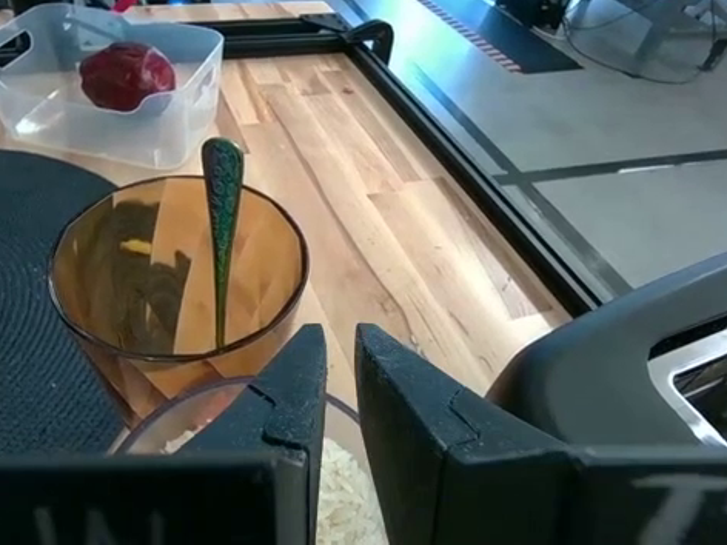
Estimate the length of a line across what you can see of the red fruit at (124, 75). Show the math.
Actual size ≈ 8.2 cm
Opposite edges: (87, 95), (163, 56)
Size in pixels = √((163 − 87)² + (95 − 56)²) = 85 px
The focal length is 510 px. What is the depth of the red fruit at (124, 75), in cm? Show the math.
Distance from the camera = focal length × actual size ÷ size in pixels = 510 × 8.2 ÷ 85 = 49.2 cm
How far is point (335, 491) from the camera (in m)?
0.149
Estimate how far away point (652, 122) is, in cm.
242.1
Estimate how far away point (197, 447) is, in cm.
6.0
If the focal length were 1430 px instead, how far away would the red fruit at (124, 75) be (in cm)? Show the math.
Distance from the camera = focal length × actual size ÷ size in pixels = 1430 × 8.2 ÷ 85 = 138.0 cm
